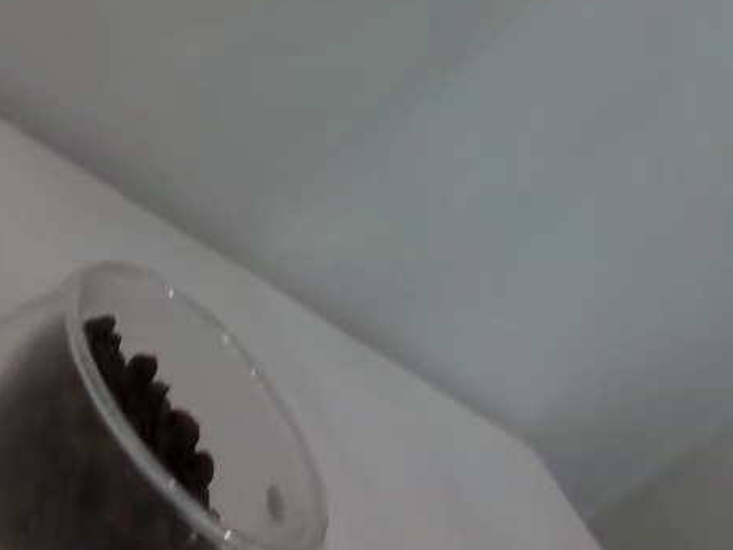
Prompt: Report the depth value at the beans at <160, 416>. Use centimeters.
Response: 24.7 cm.

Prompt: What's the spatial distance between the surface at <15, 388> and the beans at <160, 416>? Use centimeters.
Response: 4.6 cm.

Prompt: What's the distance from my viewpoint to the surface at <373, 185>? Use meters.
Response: 0.609 m.

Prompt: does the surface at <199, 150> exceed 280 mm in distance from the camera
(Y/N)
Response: Y.

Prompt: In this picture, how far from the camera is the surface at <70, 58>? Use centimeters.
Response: 45.3 cm.

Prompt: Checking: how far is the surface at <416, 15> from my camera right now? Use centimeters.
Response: 52.4 cm.

